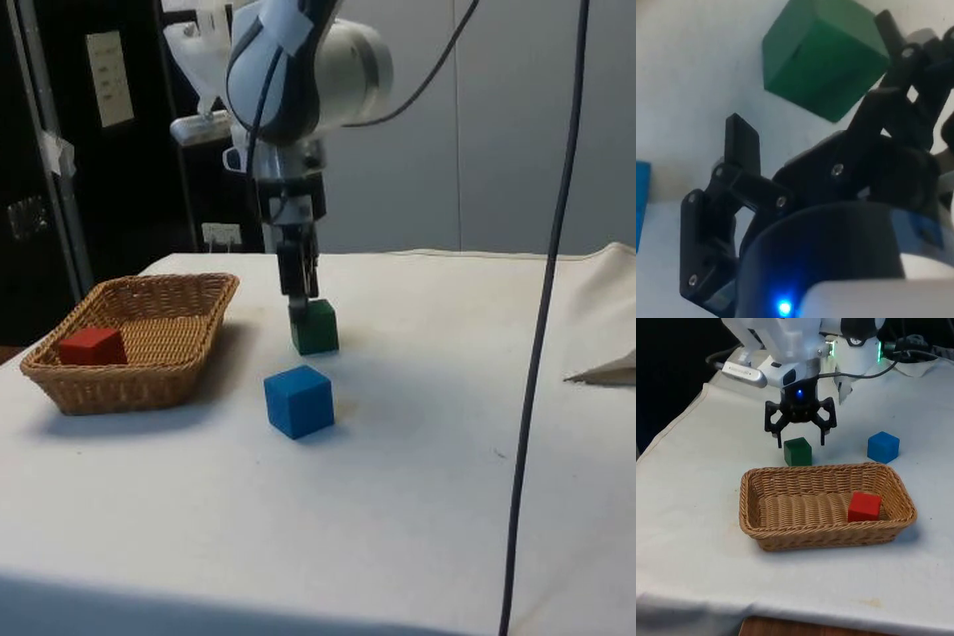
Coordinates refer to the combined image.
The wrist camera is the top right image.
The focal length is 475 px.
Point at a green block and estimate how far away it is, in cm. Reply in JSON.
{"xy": [822, 60], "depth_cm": 23.9}
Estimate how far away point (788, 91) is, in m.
0.253
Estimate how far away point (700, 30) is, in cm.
28.3
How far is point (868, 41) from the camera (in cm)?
23.7
